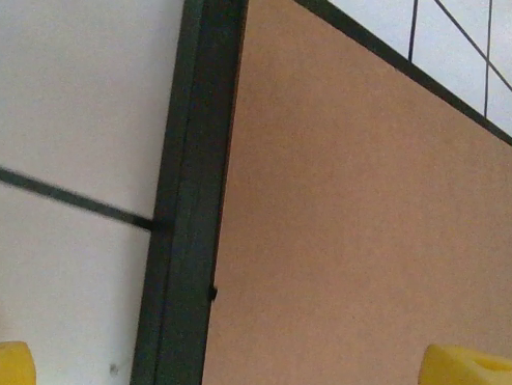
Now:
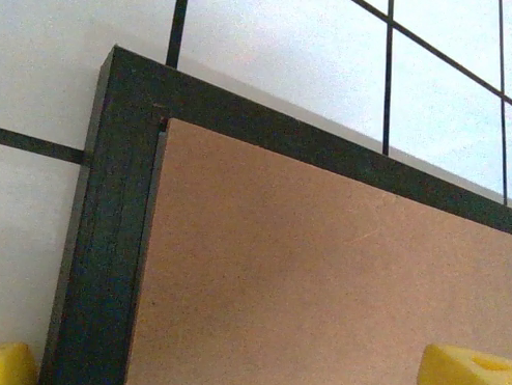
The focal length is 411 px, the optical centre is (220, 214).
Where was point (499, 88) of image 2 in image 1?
[485, 54]
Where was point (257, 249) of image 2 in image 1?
[331, 92]
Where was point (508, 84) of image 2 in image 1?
[492, 56]
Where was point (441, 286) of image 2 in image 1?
[438, 173]
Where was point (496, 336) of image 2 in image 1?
[471, 228]
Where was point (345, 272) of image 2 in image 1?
[380, 133]
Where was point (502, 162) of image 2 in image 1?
[483, 109]
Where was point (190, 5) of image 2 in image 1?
out of view
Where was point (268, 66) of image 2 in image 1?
out of view
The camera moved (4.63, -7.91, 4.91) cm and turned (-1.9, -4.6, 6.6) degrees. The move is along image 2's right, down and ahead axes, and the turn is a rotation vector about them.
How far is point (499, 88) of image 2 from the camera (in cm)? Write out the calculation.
In image 1: (485, 54)
Lens distortion: small
Corrected for the turn = (485, 54) rotated by (1.9, 4.6, -6.6) degrees = (516, -5)
Parallax in y = -5 − 88 = -93 px
Pixels from centre = -5 − 214 = -219 px
Depth = (focal length × move down − pixels from centre × move ahead) ÷ parallax = (411 × (-7.91) − (-219) × 4.91) ÷ (-93) = (-3251.01 − (-1075.29)) ÷ (-93) = -2175.72 ÷ (-93) = 23.4 cm
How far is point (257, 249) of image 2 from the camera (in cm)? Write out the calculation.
In image 1: (331, 92)
Lens distortion: small
Corrected for the turn = (331, 92) rotated by (1.9, 4.6, -6.6) degrees = (352, 59)
Parallax in y = 59 − 249 = -190 px
Pixels from centre = 59 − 214 = -155 px
Depth = (focal length × move down − pixels from centre × move ahead) ÷ parallax = (411 × (-7.91) − (-155) × 4.91) ÷ (-190) = (-3251.01 − (-761.05)) ÷ (-190) = -2489.96 ÷ (-190) = 13.1 cm
